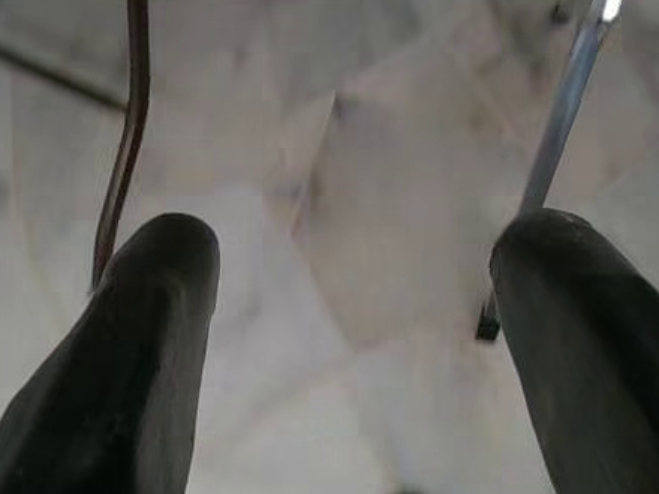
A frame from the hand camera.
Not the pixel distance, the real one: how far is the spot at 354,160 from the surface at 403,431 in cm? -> Just about 32.0 centimetres.
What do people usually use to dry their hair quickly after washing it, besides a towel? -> A hair dryer
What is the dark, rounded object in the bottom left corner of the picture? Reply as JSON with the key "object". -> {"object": "gripper finger"}
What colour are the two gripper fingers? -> Black
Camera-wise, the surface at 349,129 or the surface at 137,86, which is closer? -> The surface at 137,86 is nearer.
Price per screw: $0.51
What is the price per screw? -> The price per screw is $0.51.
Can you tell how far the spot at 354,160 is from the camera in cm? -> I'd estimate 74.4 centimetres.
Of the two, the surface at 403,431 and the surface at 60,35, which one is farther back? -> The surface at 60,35 is farther.
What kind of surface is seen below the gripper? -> A pale, marble-like floor
